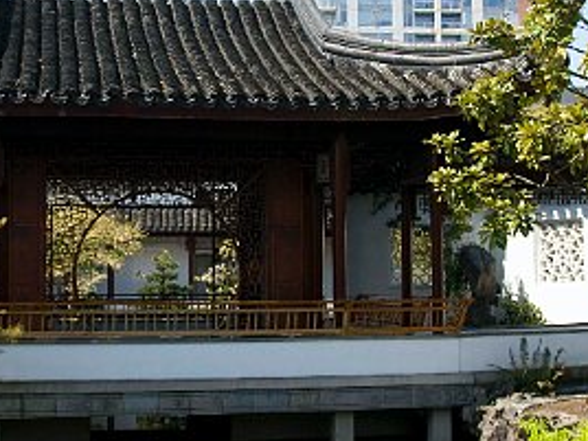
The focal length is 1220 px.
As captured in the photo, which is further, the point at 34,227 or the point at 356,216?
the point at 356,216

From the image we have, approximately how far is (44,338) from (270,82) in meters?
3.56

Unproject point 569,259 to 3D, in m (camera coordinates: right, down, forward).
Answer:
(4.33, 0.61, 19.24)

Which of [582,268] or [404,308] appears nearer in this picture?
[404,308]

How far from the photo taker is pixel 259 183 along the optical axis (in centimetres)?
1416

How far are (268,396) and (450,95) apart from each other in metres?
3.58

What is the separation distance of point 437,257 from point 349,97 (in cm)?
233

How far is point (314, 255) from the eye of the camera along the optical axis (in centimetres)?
1435

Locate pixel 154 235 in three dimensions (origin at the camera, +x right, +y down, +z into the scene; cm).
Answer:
(-310, 33, 2707)

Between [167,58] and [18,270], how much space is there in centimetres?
288

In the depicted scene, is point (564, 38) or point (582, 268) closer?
point (564, 38)

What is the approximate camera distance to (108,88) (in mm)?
12119

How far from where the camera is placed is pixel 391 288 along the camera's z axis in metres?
18.7

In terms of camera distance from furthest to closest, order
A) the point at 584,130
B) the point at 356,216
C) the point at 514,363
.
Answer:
the point at 356,216
the point at 514,363
the point at 584,130

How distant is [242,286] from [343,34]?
3.26 metres

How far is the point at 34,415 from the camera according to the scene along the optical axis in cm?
1172

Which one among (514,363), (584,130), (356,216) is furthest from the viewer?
(356,216)

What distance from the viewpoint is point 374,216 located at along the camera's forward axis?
1861cm

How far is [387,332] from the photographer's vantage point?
12.5m

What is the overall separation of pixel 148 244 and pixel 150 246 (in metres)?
0.35

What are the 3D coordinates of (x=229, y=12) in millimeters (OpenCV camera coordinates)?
(-843, -2718, 15725)

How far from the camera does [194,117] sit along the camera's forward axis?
12.3 meters

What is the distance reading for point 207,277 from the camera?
27085 mm
